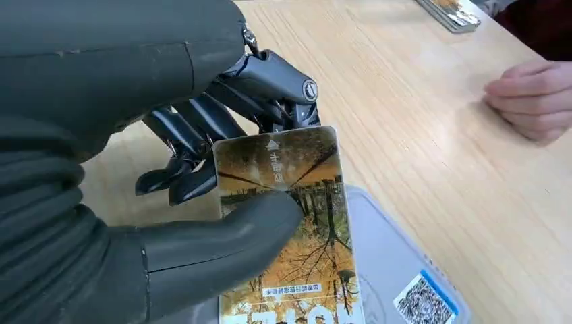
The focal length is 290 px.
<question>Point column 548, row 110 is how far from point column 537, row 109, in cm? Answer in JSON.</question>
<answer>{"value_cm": 0.8}</answer>
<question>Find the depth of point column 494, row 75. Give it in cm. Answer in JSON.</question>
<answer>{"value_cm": 37.3}</answer>
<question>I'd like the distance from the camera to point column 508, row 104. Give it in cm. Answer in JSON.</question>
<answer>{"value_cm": 30.4}</answer>
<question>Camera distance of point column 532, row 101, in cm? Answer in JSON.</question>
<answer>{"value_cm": 28.7}</answer>
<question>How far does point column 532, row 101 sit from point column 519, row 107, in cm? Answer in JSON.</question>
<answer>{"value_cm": 1.2}</answer>
